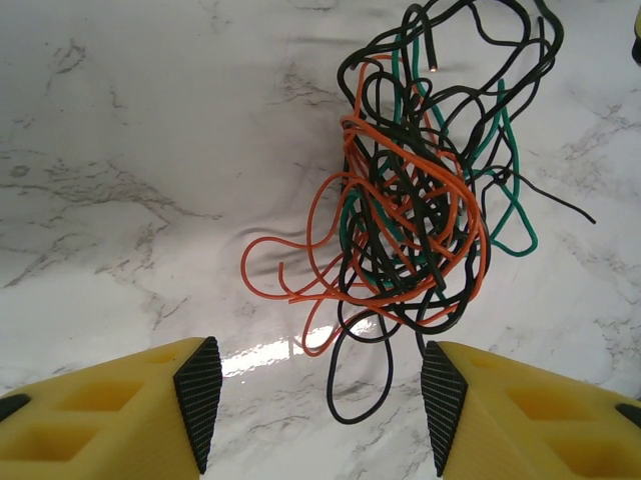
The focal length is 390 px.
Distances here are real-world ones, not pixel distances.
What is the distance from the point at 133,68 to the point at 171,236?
6.6cm

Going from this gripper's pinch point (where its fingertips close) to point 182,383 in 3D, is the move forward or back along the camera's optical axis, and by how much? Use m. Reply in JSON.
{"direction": "back", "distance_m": 0.023}

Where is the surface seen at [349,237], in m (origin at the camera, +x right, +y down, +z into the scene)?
(0.013, -0.001, 0.168)

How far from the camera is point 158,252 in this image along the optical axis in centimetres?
15.9

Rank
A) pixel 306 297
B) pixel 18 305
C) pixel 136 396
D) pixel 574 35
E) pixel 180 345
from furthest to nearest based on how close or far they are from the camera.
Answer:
pixel 574 35, pixel 306 297, pixel 18 305, pixel 180 345, pixel 136 396

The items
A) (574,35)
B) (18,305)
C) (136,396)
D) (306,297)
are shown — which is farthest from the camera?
(574,35)

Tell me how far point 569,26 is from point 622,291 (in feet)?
0.659

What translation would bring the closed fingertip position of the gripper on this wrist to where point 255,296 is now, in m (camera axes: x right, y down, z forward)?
(-0.030, -0.004, 0.082)

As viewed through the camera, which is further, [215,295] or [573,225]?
[573,225]

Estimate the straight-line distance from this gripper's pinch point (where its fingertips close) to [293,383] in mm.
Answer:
104

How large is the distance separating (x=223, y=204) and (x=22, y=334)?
0.289 feet

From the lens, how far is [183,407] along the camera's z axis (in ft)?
0.237

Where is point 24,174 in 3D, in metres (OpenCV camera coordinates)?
(-0.105, -0.023, 0.137)

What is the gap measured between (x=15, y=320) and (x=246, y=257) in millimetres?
88

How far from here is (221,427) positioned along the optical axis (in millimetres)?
177

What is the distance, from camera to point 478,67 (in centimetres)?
21.9

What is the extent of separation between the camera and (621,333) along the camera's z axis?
307mm

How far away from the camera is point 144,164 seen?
6.04 inches

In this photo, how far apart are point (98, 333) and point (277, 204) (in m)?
0.090

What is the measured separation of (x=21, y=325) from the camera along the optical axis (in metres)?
0.141

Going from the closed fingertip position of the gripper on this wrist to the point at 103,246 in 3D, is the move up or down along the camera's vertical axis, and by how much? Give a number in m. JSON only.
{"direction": "up", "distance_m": 0.027}

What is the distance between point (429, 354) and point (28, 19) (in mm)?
168

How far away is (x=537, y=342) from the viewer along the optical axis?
264mm

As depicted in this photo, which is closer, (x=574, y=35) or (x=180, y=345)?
(x=180, y=345)

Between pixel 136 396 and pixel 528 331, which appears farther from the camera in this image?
pixel 528 331

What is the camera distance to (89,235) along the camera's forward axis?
0.148m

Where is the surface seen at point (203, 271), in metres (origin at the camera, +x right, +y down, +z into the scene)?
(-0.049, 0.014, 0.167)
